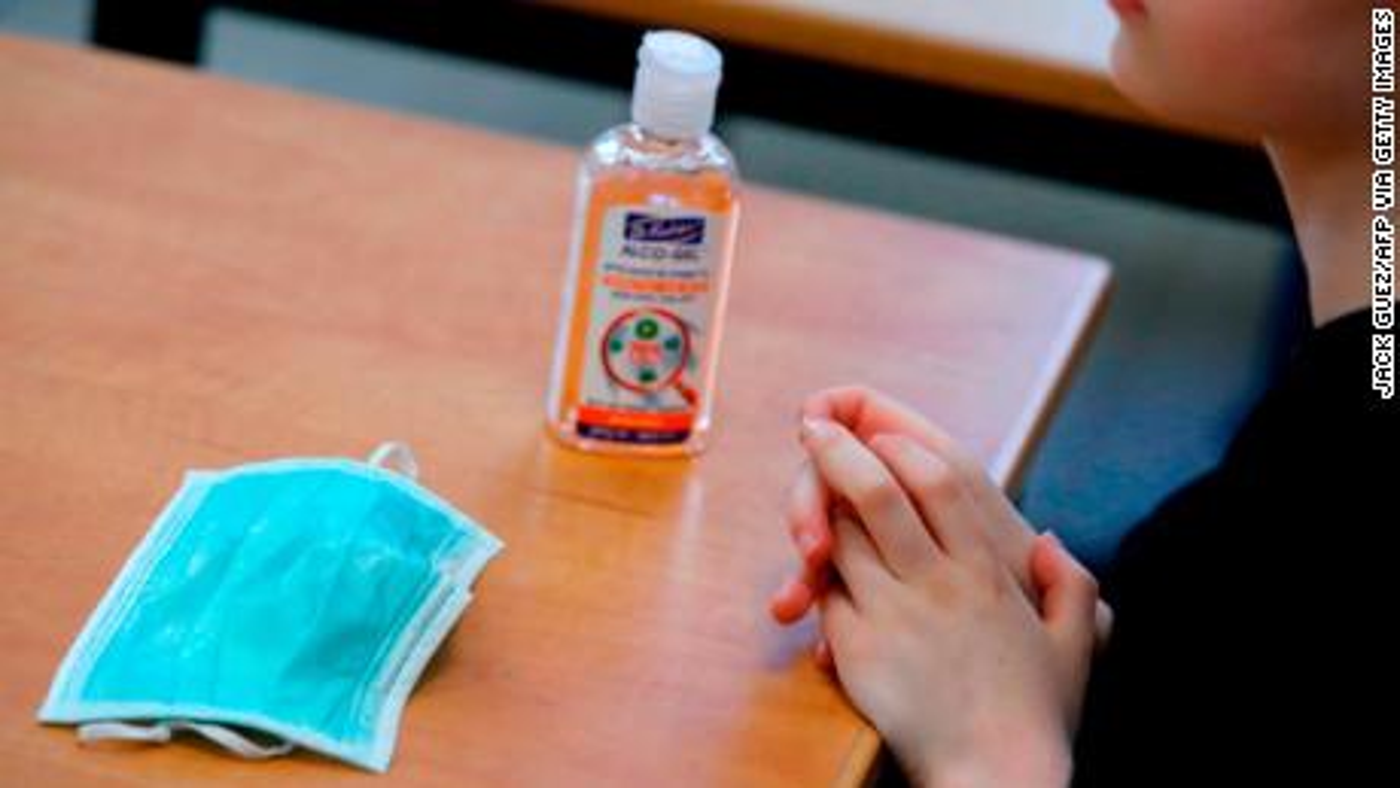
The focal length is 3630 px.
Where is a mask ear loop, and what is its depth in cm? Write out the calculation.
Pixel: (181, 725)
Opposite edges: (80, 725), (293, 746)
Span in the image = √((293 − 80)² + (746 − 725)²) = 214 px
Real span ≈ 5.5 cm
Depth = focal length × real span / span in the image = 3630 × 5.5 / 214 = 93.3 cm
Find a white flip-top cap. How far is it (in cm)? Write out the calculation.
Pixel: (677, 83)
Opposite edges: (674, 138), (680, 31)
Span in the image = √((680 − 674)² + (138 − 31)²) = 107 px
Real span ≈ 3.2 cm
Depth = focal length × real span / span in the image = 3630 × 3.2 / 107 = 108.6 cm
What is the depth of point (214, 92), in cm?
133.5
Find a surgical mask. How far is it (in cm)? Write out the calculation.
Pixel: (278, 610)
Opposite edges: (41, 713), (485, 530)
Span in the image = √((485 − 41)² + (713 − 530)²) = 480 px
Real span ≈ 12.8 cm
Depth = focal length × real span / span in the image = 3630 × 12.8 / 480 = 96.8 cm
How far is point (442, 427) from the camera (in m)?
1.104
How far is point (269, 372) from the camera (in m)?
1.116
